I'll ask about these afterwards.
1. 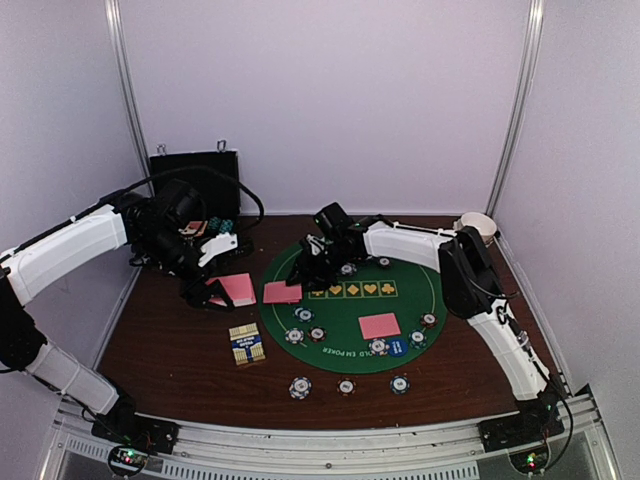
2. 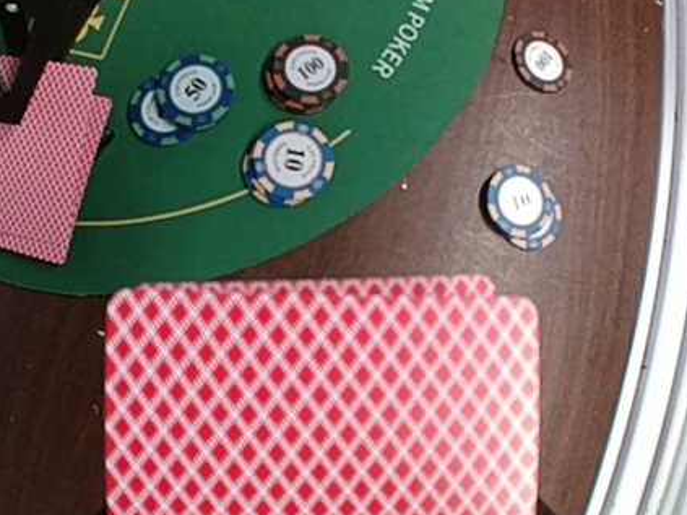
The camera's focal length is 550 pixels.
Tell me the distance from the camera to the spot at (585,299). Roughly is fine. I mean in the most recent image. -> 29 cm.
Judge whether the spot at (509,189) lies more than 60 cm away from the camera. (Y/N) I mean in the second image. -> N.
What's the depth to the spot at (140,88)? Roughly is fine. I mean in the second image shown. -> 26 cm.
